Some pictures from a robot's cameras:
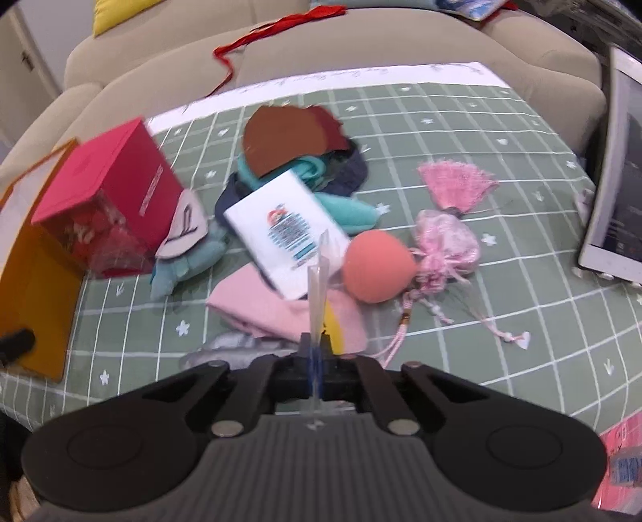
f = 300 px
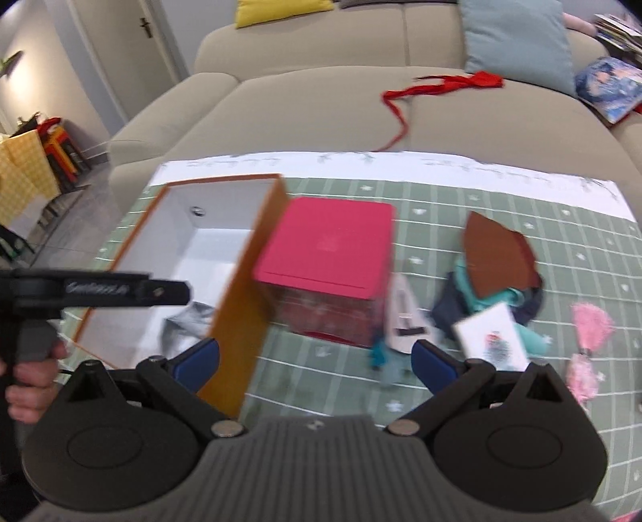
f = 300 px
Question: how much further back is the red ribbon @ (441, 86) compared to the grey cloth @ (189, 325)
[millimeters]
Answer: 289 mm

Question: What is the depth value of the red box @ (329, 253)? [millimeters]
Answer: 285 mm

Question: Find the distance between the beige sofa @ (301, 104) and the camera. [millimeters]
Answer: 783 mm

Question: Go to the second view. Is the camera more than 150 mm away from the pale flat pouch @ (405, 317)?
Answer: Yes

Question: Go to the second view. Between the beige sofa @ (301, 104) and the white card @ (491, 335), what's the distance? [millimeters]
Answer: 783 mm

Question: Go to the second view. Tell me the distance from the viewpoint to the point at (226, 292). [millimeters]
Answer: 286 mm

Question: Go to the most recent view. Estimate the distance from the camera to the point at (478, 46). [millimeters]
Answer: 691 mm

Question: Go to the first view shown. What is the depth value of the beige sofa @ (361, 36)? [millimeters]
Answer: 545 mm

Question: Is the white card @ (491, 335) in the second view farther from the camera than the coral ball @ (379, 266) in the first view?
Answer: Yes

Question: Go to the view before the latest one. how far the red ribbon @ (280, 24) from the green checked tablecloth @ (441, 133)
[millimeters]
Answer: 616 mm

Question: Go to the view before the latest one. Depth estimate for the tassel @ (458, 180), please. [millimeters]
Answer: 282 mm

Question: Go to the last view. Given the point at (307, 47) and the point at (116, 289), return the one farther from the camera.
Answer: The point at (307, 47)

